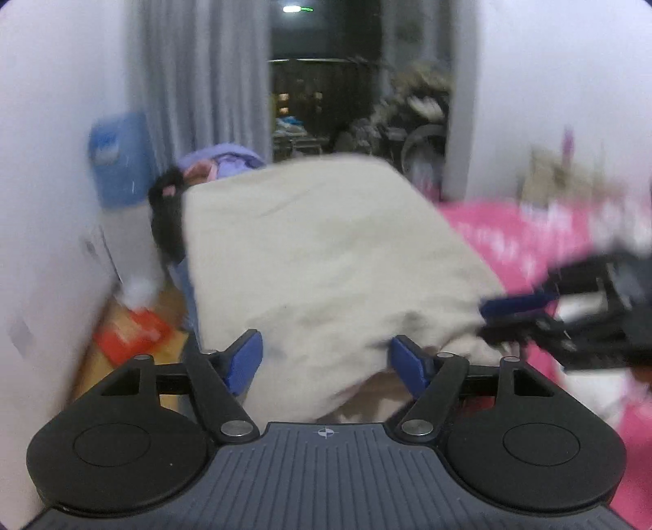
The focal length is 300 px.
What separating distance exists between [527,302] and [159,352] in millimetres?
1050

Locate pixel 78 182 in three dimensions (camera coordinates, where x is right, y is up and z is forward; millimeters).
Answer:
(-999, 346, 879)

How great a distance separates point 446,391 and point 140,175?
1.373 meters

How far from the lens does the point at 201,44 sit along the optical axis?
0.933m

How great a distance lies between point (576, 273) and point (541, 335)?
5.8 cm

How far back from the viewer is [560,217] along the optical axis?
2.121ft

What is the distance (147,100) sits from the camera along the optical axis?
1.019 m

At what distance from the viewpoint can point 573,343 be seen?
0.381 ft

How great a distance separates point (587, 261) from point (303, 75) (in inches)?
120.62

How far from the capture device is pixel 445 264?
0.186 meters

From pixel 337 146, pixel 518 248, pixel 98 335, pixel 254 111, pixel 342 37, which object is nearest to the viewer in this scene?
pixel 518 248

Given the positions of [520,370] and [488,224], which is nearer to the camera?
[520,370]

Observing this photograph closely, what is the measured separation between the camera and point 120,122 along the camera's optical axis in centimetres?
90.3

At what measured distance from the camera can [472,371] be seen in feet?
0.292

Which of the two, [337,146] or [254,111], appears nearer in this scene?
[254,111]

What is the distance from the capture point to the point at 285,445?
0.056 m

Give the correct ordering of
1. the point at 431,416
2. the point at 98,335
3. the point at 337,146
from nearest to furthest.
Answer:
the point at 431,416
the point at 98,335
the point at 337,146

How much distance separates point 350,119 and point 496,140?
1.755 meters

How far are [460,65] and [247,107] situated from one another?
123.2 cm

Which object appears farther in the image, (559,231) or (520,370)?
(559,231)

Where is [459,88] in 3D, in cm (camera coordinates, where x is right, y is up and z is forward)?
(76.4, 105.2, 143.8)

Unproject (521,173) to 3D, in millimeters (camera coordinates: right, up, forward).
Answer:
(1158, 568, 1503)

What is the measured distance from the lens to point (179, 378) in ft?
0.270
